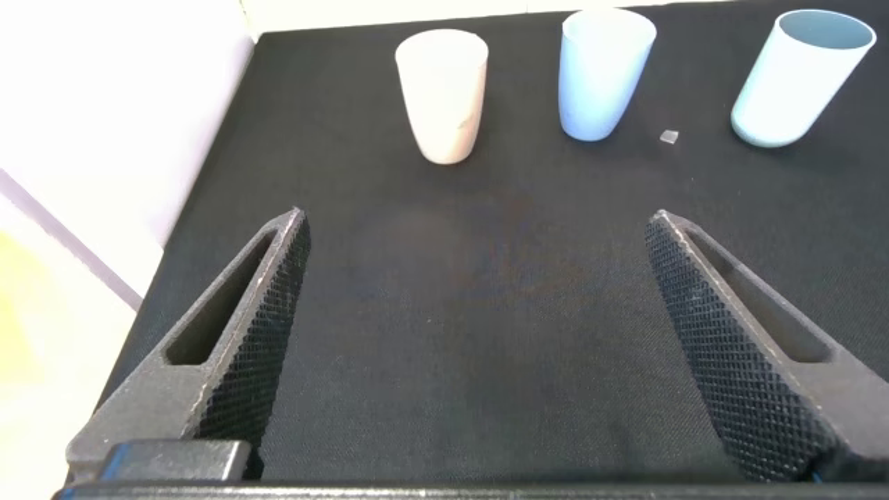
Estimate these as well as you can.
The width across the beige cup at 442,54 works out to 6.7 cm.
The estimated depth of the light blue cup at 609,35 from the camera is 41.8 cm.
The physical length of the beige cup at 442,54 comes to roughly 11.8 cm.
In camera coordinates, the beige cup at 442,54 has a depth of 41.2 cm.
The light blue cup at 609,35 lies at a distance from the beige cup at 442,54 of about 15.8 cm.
